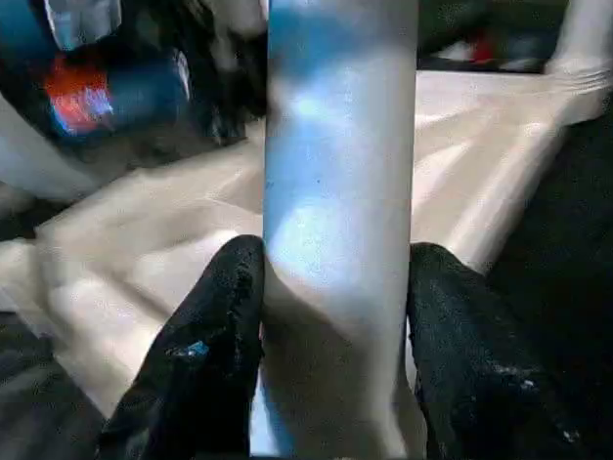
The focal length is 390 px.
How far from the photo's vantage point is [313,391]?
0.094m

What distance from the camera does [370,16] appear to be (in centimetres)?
9.3

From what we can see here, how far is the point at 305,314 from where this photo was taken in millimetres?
96

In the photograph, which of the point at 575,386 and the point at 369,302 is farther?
the point at 575,386

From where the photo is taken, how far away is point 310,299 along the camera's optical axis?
0.315 ft

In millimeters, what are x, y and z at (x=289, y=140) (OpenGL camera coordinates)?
(-4, 23, -101)

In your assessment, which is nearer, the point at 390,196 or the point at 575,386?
the point at 390,196

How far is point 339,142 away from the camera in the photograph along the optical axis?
0.321 feet

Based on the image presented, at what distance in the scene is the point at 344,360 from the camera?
3.70 inches

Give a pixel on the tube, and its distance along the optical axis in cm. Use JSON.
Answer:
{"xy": [339, 191], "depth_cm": 9.8}

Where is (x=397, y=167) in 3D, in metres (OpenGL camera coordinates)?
(0.024, 0.016, -0.101)

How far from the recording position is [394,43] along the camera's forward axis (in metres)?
0.097

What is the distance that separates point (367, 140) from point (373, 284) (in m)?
0.036

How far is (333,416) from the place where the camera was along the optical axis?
0.304ft

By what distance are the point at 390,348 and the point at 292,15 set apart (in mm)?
86

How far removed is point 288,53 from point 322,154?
0.027 m

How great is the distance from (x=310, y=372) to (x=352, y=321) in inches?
0.65

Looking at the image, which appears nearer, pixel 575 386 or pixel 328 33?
pixel 328 33
